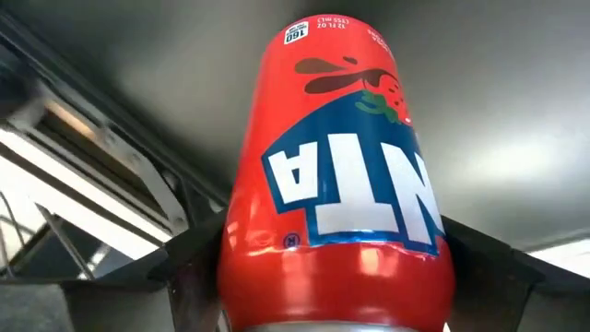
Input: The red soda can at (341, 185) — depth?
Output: 6.6 cm
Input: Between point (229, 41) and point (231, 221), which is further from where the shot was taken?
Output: Point (229, 41)
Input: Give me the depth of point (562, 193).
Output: 23.1 cm
